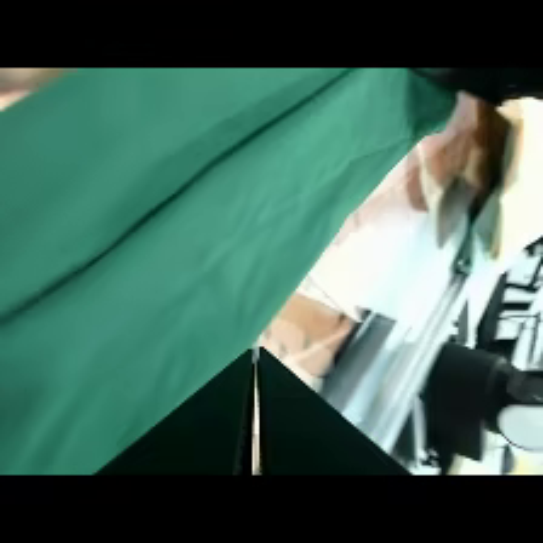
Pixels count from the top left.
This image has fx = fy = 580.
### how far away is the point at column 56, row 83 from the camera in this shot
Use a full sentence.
Along the camera's viewing axis, the point at column 56, row 83 is 21.2 cm out.

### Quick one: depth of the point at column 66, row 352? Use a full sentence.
In this image, the depth of the point at column 66, row 352 is roughly 24.5 cm.

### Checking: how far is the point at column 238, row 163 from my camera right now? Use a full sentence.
The depth of the point at column 238, row 163 is 31.0 cm.

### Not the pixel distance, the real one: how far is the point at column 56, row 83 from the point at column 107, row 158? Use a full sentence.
The 3D distance between the point at column 56, row 83 and the point at column 107, row 158 comes to 3.6 cm.

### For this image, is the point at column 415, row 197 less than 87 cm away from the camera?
Yes

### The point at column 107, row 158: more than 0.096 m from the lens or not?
Yes

